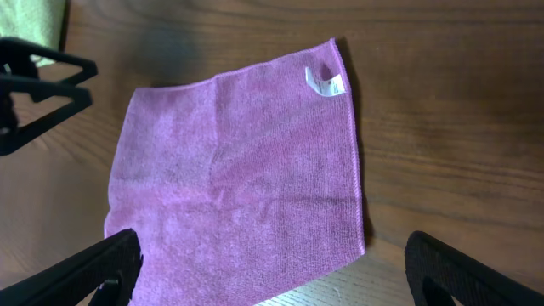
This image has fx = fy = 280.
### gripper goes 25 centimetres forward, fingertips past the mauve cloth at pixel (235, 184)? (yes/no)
yes

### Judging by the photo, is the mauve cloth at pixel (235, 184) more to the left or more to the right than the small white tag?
left

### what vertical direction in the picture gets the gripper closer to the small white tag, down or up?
up

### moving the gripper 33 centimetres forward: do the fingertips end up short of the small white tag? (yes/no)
no

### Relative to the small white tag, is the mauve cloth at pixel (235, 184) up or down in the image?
down

